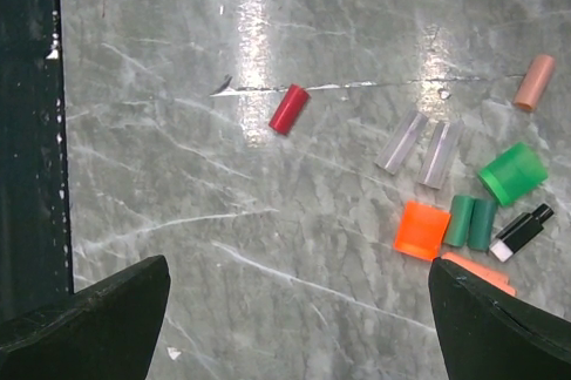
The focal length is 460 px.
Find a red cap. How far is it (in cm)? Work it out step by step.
Location: (297, 96)
Opposite edges: (277, 130), (302, 88)
Apparent size = √((302 − 277)² + (130 − 88)²) = 49 px
Physical size ≈ 3.0 cm
Distance from the camera = focal length × physical size ÷ apparent size = 460 × 3.0 ÷ 49 = 28.2 cm
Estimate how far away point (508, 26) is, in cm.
27.4
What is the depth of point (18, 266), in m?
0.33
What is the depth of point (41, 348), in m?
0.08
